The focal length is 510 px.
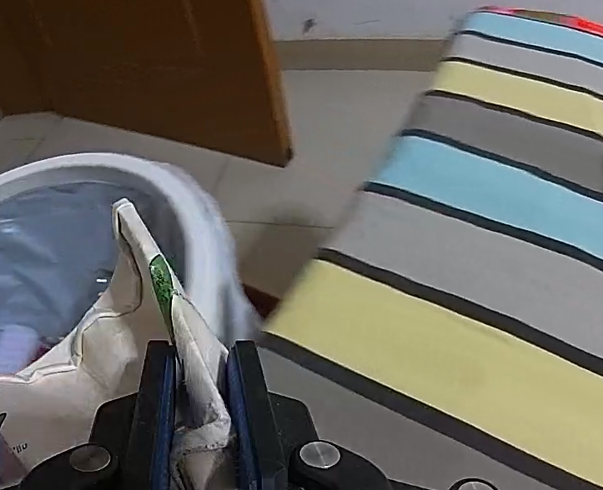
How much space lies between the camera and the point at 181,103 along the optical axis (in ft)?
3.49

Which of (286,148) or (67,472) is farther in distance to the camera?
(286,148)

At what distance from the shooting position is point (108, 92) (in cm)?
116.5

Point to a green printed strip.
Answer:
(162, 282)

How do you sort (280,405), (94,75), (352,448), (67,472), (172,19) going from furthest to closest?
1. (94,75)
2. (172,19)
3. (352,448)
4. (280,405)
5. (67,472)

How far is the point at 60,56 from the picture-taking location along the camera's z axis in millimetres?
1139

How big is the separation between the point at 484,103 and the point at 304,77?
1065mm

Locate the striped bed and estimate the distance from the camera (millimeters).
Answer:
[538, 262], 221 millimeters

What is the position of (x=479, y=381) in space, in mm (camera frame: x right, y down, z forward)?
(71, 52, 188)

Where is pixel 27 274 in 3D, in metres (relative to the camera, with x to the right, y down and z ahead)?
(-0.198, 0.023, 0.338)

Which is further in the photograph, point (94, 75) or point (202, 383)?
point (94, 75)

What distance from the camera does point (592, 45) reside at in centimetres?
35.0

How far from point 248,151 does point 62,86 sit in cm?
59.5

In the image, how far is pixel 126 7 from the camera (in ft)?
3.03

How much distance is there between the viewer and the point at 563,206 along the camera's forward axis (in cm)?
24.2

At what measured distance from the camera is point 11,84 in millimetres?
1307

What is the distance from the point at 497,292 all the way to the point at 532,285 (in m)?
0.02

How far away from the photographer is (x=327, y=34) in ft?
4.22

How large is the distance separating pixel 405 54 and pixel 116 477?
4.336 feet
